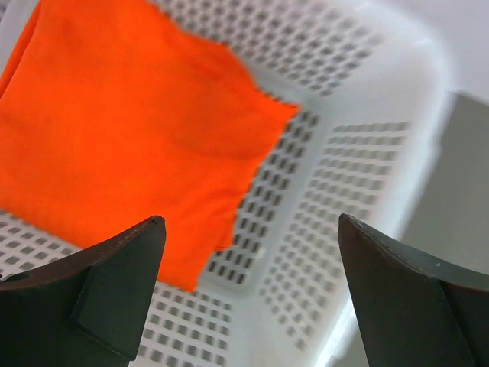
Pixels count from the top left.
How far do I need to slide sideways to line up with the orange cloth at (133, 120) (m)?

0.096 left

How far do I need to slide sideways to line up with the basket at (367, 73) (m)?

0.081 right

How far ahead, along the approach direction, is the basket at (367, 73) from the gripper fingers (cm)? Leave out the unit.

11.2

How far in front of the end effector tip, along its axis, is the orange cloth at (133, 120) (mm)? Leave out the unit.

113

